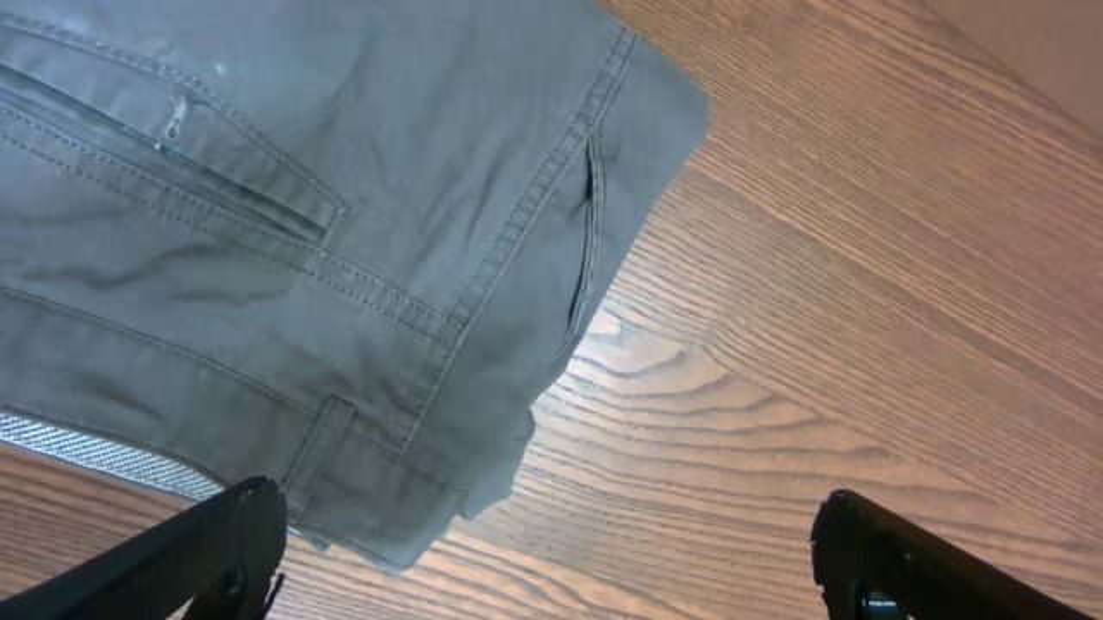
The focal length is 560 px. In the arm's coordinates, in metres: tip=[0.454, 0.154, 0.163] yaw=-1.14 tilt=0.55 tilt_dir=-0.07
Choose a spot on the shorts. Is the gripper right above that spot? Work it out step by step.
Shorts: at (259, 241)
Spot straight below the gripper: (457, 404)
Error right in the image ≈ -0.073 m
Error up in the image ≈ 0.061 m
Image right, in the arm's axes = (cos(yaw), sin(yaw)) = (cos(-1.14), sin(-1.14)) = (0.418, -0.909)
Image up, in the arm's axes = (-sin(yaw), cos(yaw)) = (0.909, 0.418)
Move = error right × image right + error up × image up = -0.073 × (0.418, -0.909) + 0.061 × (0.909, 0.418) = (0.025, 0.092) m
Goal = tip + move = (0.454, 0.154) + (0.025, 0.092) = (0.479, 0.246) m
Length of the move = √(0.025² + 0.092²) = 0.095 m
Lined up (within 0.02 m)? 0.095 ≥ 0.02, so no
